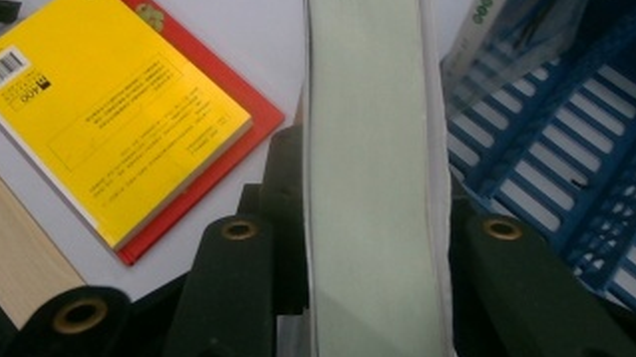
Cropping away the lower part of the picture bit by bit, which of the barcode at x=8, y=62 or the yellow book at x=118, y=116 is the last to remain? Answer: the barcode
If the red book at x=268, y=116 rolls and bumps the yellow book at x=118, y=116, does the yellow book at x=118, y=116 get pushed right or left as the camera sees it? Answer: left
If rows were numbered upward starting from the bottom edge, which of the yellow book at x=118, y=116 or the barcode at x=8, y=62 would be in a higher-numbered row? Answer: the barcode
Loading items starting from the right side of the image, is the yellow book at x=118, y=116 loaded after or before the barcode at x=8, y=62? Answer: before
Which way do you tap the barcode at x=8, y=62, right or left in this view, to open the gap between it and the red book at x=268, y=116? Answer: left
